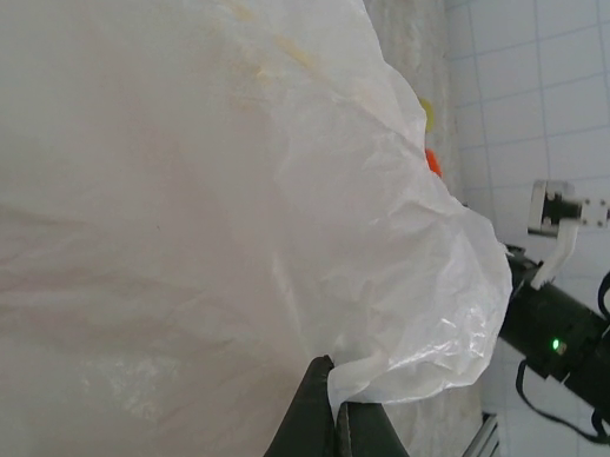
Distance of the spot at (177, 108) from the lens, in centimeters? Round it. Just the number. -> 24
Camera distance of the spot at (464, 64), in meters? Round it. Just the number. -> 0.72
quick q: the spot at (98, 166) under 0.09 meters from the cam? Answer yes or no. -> no
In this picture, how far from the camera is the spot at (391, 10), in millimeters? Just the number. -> 512
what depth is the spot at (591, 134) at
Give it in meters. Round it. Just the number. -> 0.62
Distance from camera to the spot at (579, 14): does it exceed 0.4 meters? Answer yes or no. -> yes
